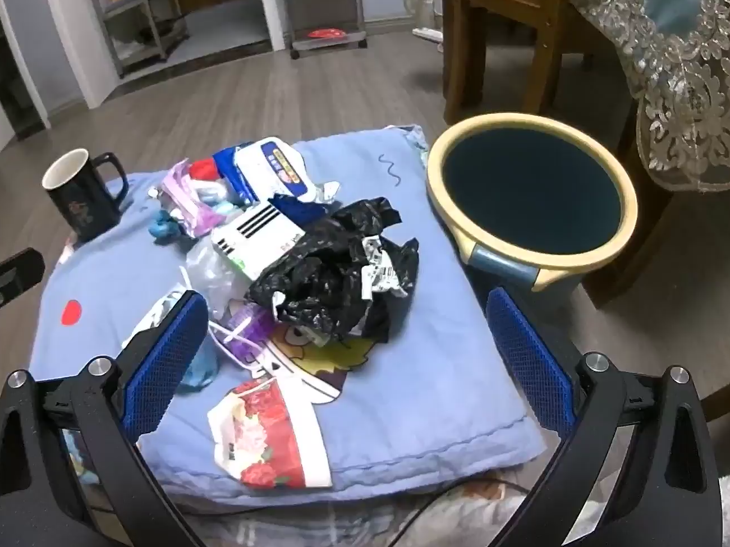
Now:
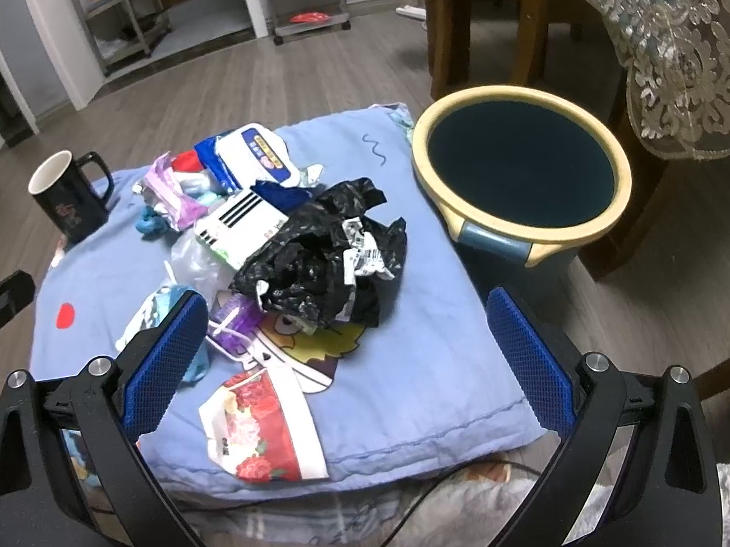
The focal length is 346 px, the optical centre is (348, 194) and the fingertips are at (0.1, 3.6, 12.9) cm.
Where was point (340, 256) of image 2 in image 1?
[358, 272]
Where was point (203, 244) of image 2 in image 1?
[220, 253]
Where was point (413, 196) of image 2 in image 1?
[426, 217]
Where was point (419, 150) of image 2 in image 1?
[434, 172]
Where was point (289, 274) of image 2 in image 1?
[304, 287]
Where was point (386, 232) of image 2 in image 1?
[400, 251]
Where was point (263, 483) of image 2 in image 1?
[266, 490]
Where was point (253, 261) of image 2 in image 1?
[270, 273]
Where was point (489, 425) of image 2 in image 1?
[489, 442]
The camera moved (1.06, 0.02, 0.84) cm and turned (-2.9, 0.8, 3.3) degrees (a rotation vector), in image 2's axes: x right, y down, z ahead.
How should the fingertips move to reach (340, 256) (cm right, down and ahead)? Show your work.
In image 1: (358, 272)
Lens distortion: small
With the camera's turn undone = (358, 272) rotated by (2.9, -0.8, -3.3) degrees = (357, 253)
Disparity in x = 357 - 340 = 17 px
Pixels from centre = 357 - 348 = 9 px
Depth = (focal length * move right - pixels from centre * move ahead) / disparity = (346 * 1.06 - 9 * 0.84) / 17 = (366.76 - 7.56) / 17 = 359.2 / 17 = 21.1 cm
Right of the camera = (x - centre x) * depth / focal length = (340 - 348) * 21.1 / 346 = -0.5 cm
Down from the camera = (y - centre y) * depth / focal length = (256 - 194) * 21.1 / 346 = 3.8 cm
Offset = (right, down, depth) - fingertips = (-0.5, 3.8, 21.1) - (0.1, 3.6, 12.9) = (-0.6, 0.2, 8.2) cm
Between the fingers? no
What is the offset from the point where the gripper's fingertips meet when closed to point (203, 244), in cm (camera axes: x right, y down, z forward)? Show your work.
In image 1: (220, 253)
Lens distortion: too large to triangulate
Estimated depth ≈ 26.8 cm
Right of the camera ≈ -12.1 cm
Down from the camera ≈ 4.2 cm
Offset = (right, down, depth) - fingertips = (-12.1, 4.2, 26.8) - (0.1, 3.6, 12.9) = (-12.2, 0.6, 13.9) cm
Between the fingers? no
